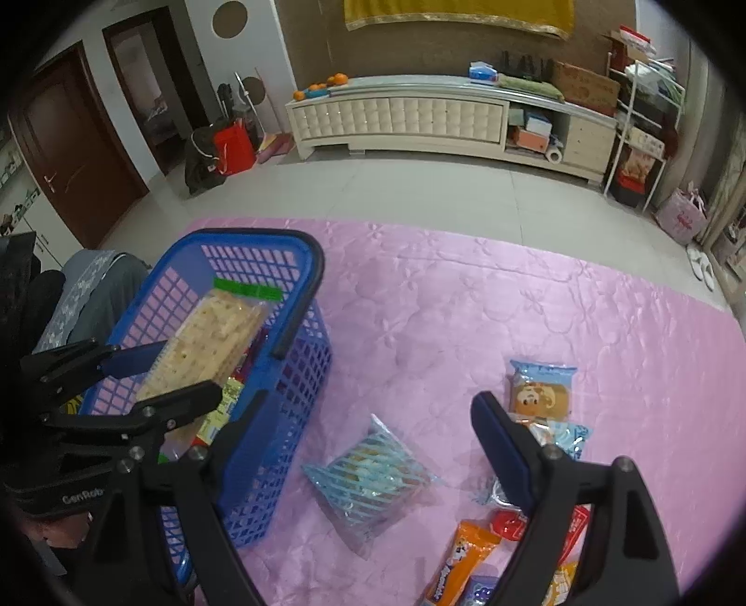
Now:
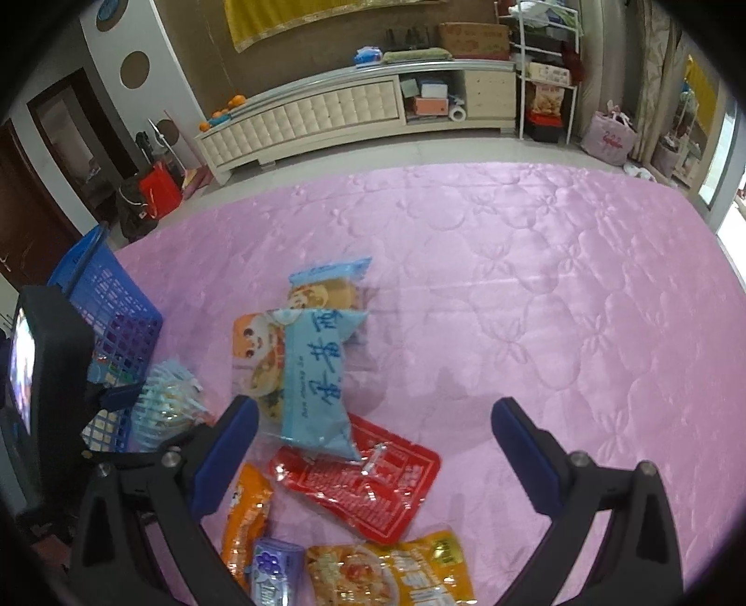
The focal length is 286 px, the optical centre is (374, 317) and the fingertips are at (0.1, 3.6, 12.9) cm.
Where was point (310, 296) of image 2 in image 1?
[541, 395]
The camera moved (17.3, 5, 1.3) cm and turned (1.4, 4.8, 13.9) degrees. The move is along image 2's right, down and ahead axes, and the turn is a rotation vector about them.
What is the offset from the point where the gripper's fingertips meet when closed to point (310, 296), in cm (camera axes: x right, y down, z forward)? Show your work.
Same point in image 1: (541, 395)
Lens distortion: too large to triangulate
Depth: about 19.3 cm
Right of the camera = (x - centre x) * depth / focal length = (310 - 374) * 19.3 / 286 = -4.3 cm
Down from the camera = (y - centre y) * depth / focal length = (296 - 317) * 19.3 / 286 = -1.4 cm
Offset = (right, down, depth) - fingertips = (-4.3, -1.4, 19.3) - (0.1, 3.6, 12.9) = (-4.4, -5.0, 6.4) cm
If I closed now, would that point be between the fingertips? no
